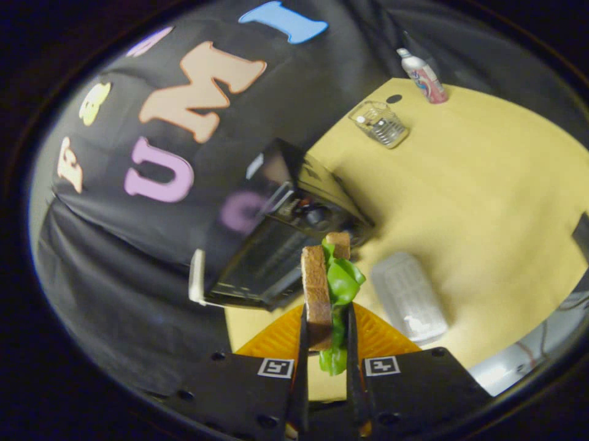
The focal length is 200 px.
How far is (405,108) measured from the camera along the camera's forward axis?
41.0cm

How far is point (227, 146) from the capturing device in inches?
25.96

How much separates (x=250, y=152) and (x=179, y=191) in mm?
356

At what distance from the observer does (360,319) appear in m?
0.10

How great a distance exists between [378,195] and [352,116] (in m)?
0.23

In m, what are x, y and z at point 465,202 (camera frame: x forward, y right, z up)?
(0.231, 0.265, 0.037)

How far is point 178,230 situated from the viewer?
878mm

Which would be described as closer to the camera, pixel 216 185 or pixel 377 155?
pixel 377 155

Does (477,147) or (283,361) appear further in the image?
(477,147)

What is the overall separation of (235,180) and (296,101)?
0.41 m

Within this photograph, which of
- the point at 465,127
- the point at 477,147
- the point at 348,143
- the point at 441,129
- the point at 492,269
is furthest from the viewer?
the point at 348,143

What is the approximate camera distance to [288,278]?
0.41 m

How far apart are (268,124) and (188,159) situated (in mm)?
332

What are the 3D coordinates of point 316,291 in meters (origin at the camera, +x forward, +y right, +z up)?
(0.120, 0.013, -0.051)

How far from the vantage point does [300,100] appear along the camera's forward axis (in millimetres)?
575

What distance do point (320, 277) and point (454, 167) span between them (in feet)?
1.10

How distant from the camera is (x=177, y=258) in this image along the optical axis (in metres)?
0.99

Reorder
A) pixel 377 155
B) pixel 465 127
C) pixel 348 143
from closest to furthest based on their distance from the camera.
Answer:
pixel 465 127, pixel 377 155, pixel 348 143

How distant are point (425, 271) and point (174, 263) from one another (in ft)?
3.89

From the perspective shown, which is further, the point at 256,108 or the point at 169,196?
the point at 169,196

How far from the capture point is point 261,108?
1.898ft

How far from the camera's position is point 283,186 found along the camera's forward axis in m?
0.24

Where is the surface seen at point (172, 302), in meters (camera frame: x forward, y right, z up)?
(0.813, -0.658, -0.464)
